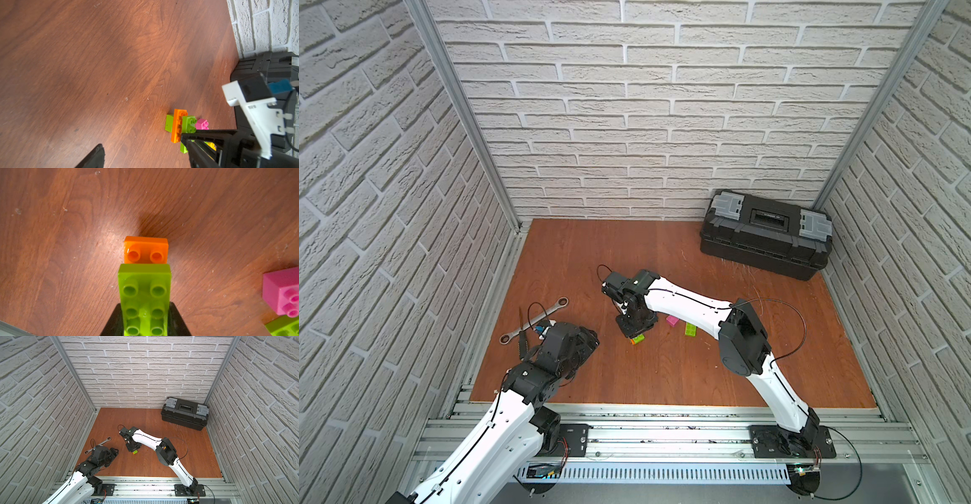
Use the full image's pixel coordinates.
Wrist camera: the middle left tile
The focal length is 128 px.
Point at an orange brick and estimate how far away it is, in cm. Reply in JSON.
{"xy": [145, 249], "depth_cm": 9.2}
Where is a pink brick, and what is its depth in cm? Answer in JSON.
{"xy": [292, 289], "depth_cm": 10.8}
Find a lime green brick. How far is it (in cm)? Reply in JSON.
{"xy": [144, 304], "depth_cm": 7.9}
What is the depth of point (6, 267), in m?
0.141
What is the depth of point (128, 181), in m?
0.103
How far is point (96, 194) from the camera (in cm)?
10.8
